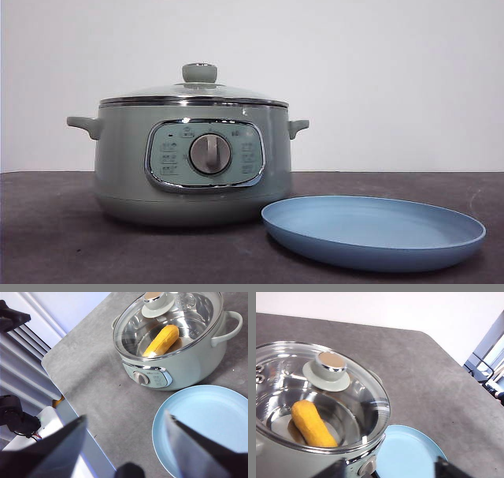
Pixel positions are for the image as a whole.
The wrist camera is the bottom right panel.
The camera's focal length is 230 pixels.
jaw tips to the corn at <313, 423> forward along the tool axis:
24 centimetres
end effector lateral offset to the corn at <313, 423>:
13 centimetres to the left
